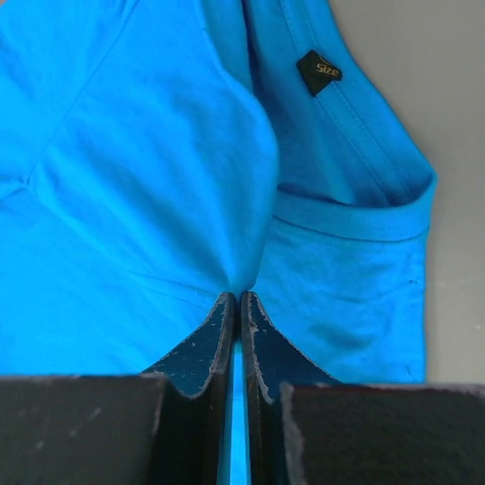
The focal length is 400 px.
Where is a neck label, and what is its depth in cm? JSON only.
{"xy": [316, 73], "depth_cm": 17.7}
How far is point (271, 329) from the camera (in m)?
0.10
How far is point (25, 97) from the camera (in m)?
0.26
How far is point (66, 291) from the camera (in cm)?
30.7
